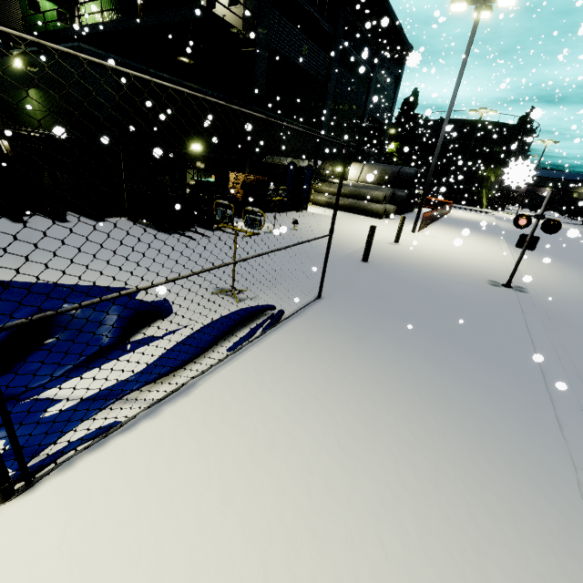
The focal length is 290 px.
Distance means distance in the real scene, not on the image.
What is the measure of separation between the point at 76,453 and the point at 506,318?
7994 mm

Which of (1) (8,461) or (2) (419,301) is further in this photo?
(2) (419,301)

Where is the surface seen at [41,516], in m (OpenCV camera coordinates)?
(-1.82, 1.63, 2.12)

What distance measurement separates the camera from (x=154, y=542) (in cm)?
207

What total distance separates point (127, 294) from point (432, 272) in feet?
29.6

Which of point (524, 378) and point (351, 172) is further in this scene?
point (351, 172)

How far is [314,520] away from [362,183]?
26.7 m

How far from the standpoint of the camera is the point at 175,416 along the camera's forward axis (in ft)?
10.0

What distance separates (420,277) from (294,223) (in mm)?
6359

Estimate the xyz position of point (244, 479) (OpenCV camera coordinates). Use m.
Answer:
(-0.41, 1.65, 2.56)

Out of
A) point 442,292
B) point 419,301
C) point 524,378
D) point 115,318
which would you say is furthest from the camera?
point 442,292

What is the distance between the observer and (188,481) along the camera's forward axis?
247cm

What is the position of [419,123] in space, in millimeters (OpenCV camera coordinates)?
(22241, -29206, 50656)

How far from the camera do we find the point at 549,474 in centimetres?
304

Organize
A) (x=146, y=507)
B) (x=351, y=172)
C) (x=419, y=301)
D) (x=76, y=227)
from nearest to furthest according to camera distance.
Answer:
(x=146, y=507) → (x=419, y=301) → (x=76, y=227) → (x=351, y=172)

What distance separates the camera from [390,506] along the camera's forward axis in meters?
2.51

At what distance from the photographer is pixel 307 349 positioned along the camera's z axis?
450 centimetres

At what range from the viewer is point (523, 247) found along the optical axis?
852cm

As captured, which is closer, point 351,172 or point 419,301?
point 419,301

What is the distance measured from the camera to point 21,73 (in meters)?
11.2

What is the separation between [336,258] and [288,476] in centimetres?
798

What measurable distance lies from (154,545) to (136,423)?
1.16 meters

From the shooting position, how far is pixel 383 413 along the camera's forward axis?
3494 mm
